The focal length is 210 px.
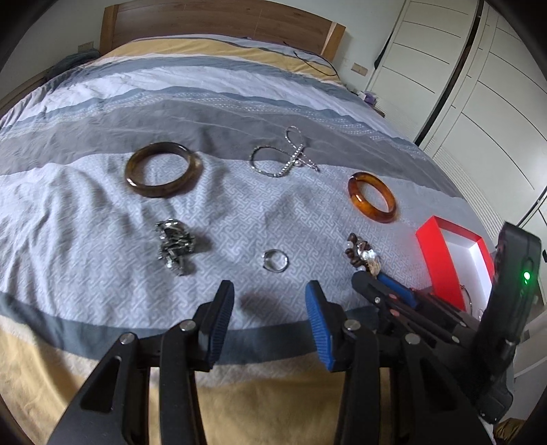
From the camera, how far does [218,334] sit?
0.272 ft

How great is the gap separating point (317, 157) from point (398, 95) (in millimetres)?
1663

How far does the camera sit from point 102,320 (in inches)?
3.52

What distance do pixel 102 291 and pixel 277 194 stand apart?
0.561ft

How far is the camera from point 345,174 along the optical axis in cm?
25.5

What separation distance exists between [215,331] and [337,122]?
0.46 m

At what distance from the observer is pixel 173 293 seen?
0.12m

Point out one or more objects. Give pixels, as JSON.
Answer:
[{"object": "dark brown bangle", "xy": [161, 192]}, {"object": "amber bangle", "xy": [356, 195]}, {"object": "small silver ring", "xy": [277, 269]}, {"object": "rhinestone chain", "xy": [285, 157]}]

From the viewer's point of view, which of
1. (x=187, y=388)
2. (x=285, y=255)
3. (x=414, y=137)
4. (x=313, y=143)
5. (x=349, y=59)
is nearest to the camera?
(x=187, y=388)

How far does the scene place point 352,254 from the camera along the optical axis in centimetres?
17.7

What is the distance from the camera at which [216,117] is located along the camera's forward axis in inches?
10.49

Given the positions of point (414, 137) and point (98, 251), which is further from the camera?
point (414, 137)

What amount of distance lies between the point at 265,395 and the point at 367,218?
0.20m

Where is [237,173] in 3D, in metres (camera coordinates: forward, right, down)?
(0.205, -0.034, -0.057)

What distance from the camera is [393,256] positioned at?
192mm

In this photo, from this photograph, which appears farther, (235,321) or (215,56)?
(215,56)

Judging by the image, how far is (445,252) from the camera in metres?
0.17

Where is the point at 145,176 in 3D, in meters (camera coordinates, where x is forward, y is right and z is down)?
(0.169, -0.119, -0.052)
